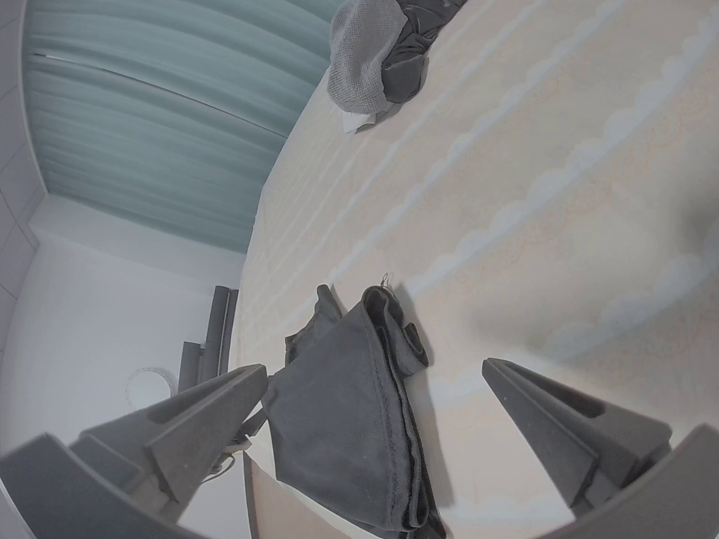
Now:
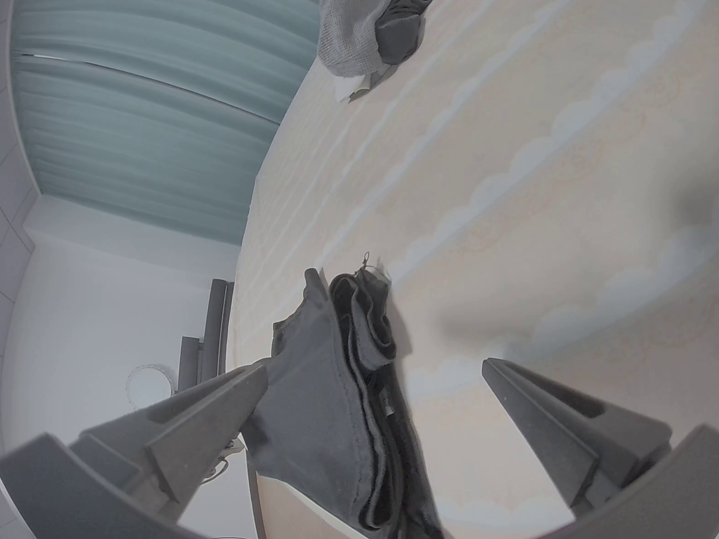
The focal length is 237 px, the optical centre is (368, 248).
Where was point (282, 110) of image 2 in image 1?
[289, 125]
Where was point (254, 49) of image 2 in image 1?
[263, 63]
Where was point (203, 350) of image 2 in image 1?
[204, 355]
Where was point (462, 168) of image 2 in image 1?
[452, 219]
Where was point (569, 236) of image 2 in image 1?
[532, 290]
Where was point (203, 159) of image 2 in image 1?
[210, 168]
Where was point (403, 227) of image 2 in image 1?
[401, 265]
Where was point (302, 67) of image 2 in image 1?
[309, 83]
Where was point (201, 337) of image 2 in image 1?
[202, 343]
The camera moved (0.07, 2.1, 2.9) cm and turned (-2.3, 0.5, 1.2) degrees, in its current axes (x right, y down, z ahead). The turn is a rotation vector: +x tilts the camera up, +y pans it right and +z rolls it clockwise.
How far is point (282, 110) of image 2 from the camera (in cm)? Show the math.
In image 1: (289, 125)
Lens distortion: too large to triangulate
Depth ~ 139.6 cm
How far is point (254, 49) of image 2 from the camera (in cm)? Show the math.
In image 1: (263, 63)
Lens distortion: too large to triangulate
Depth ~ 102.4 cm
